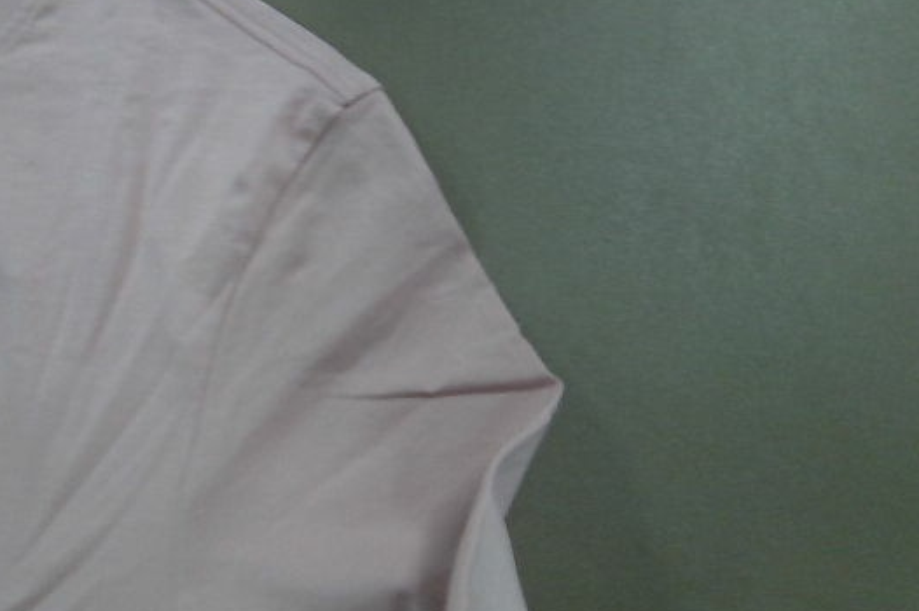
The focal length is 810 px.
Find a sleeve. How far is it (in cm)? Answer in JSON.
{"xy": [380, 407], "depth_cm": 23.4}
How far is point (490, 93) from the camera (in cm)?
25.3
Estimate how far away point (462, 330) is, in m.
0.236
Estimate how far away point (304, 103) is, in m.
0.260
